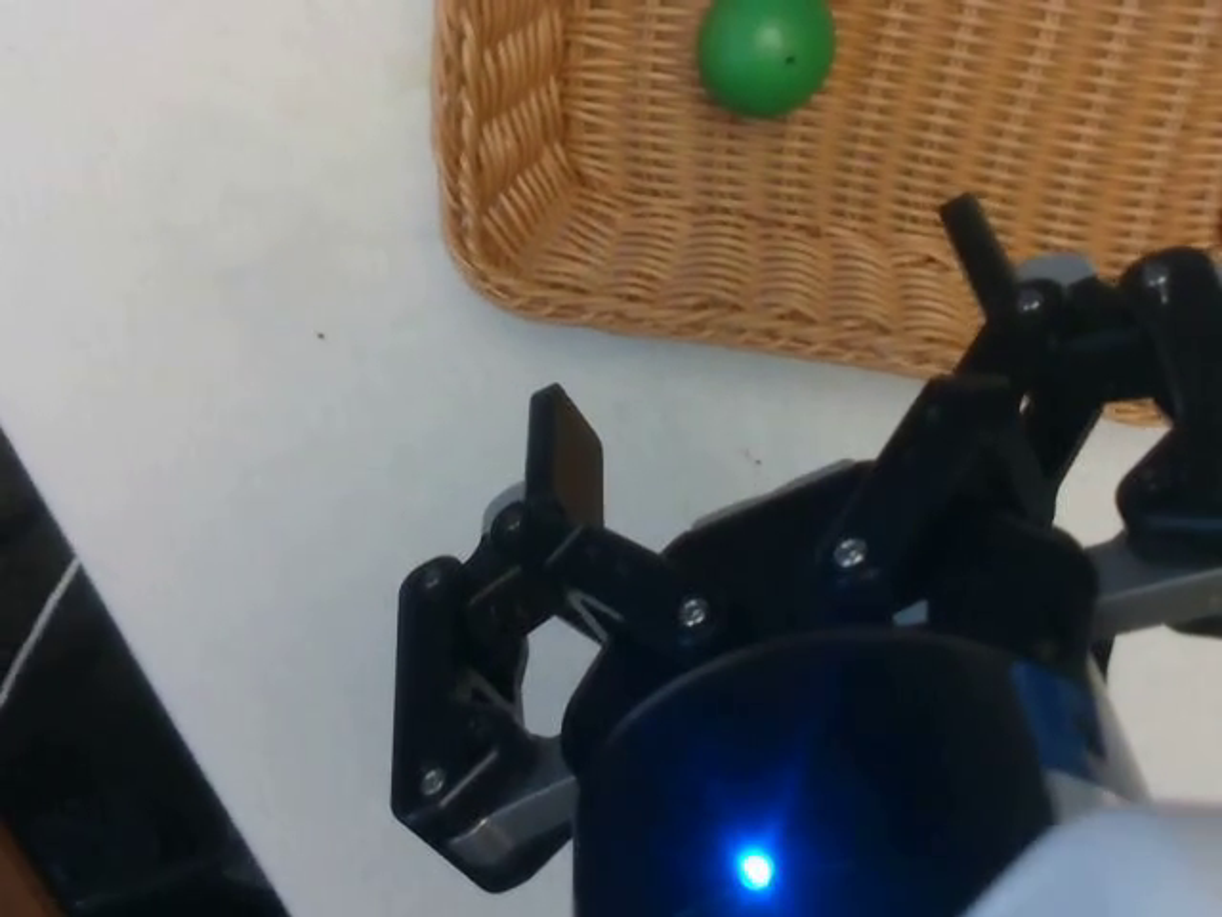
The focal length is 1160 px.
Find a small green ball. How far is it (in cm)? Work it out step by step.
Position in the image: (766, 52)
Endpoints: (697, 59), (831, 59)
Size in pixels = 831 - 697 = 134 px
Physical size ≈ 4.2 cm
Depth = focal length × physical size / size in pixels = 1160 × 4.2 / 134 = 36.4 cm
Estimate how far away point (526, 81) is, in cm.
39.7
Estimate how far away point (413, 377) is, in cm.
49.1
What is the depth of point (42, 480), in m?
0.55
